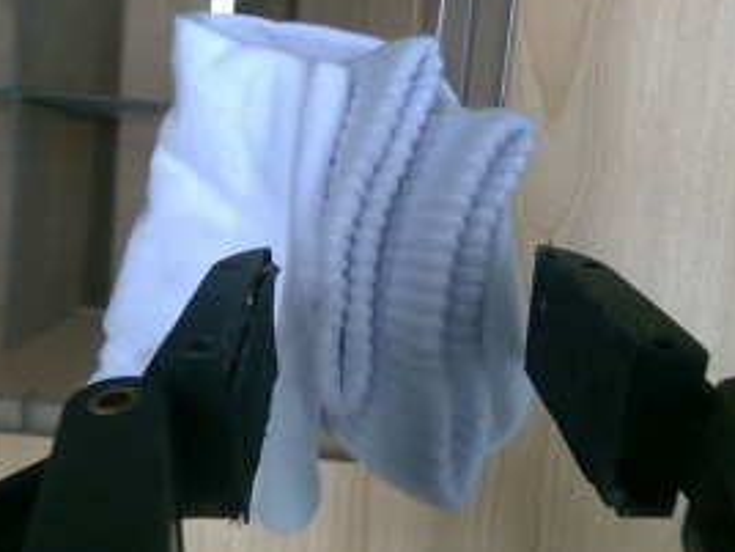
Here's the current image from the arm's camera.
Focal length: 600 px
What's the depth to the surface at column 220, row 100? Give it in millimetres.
The surface at column 220, row 100 sits about 101 mm away.

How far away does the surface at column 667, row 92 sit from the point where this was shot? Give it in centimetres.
About 21.2 cm.

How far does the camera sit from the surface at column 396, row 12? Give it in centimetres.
The camera is 20.3 cm from the surface at column 396, row 12.

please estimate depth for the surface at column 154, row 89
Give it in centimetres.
The depth is 20.3 cm.

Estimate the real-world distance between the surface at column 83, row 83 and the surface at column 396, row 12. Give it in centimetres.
Roughly 10.9 cm in a straight line.

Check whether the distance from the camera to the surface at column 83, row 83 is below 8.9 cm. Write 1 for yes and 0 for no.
0

